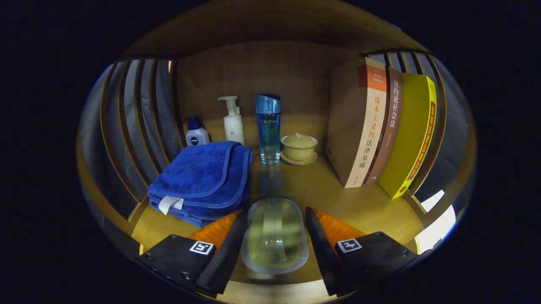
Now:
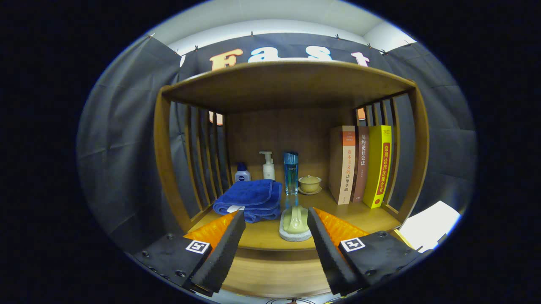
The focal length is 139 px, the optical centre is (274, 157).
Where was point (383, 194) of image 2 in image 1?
[412, 179]
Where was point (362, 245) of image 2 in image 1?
on the gripper
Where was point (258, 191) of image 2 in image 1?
[204, 167]
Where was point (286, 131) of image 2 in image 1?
[263, 65]
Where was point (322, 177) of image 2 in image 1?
[318, 138]
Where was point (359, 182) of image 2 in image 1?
[381, 155]
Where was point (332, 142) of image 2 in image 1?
[336, 85]
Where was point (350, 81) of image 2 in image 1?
out of view
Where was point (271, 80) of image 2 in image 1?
out of view
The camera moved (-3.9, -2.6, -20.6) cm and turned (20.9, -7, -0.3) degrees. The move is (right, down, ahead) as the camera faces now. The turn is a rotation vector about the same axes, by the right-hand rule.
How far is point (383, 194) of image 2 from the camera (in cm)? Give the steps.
In image 1: (412, 179)
Lens distortion: too large to triangulate
Depth by eye ≈ 31.1 cm
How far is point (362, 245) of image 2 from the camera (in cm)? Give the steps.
In image 1: it moves with the camera, so can't triangulate
Depth by eye ≈ 5.5 cm
